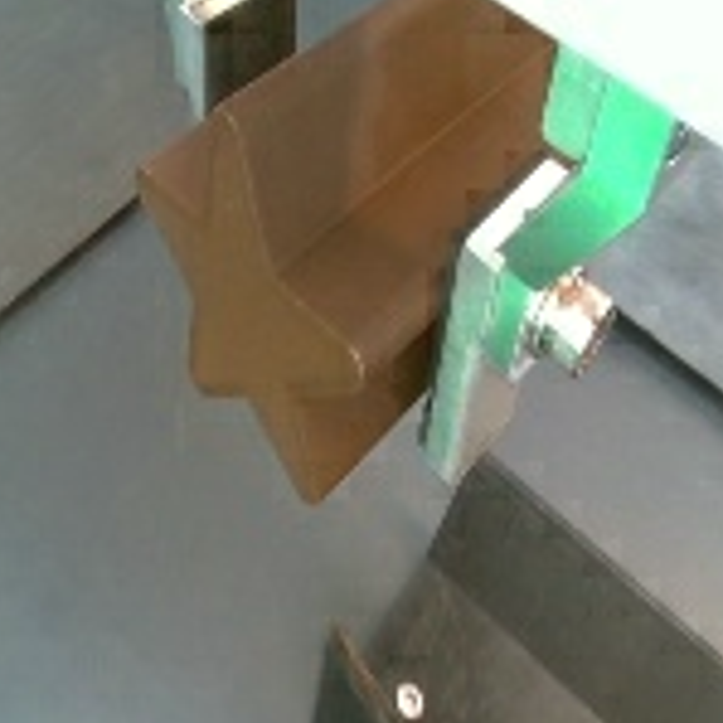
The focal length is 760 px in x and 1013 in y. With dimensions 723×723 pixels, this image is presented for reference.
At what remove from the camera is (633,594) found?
0.924 feet

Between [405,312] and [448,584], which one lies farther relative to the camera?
[448,584]

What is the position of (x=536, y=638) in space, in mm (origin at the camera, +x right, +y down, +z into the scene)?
(68, 81, 295)

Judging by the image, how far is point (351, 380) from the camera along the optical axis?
0.374 ft

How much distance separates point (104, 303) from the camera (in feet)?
1.194

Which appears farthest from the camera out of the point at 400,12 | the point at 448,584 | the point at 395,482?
the point at 395,482

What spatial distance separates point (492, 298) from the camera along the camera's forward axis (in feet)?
0.364

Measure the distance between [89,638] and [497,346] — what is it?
0.737ft

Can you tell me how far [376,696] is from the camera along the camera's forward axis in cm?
22.1

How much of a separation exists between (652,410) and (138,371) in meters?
0.244

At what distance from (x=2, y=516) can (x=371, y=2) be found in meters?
0.283

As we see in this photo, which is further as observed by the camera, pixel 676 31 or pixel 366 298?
pixel 366 298

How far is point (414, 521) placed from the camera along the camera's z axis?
1.072ft

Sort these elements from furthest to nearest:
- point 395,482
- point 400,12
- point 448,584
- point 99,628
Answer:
point 395,482 > point 448,584 > point 99,628 > point 400,12

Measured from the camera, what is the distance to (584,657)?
0.946 feet

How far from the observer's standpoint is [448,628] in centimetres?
29.7

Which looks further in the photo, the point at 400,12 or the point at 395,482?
the point at 395,482

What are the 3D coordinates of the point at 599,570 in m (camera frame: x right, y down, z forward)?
(0.088, 0.059, 0.286)

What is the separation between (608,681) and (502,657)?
0.039m

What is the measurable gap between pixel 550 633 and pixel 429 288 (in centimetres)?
20.3

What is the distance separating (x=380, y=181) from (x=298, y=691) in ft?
0.640

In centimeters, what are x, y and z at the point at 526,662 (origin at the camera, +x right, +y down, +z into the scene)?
(6.4, 8.8, 29.4)

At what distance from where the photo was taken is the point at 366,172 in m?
0.128
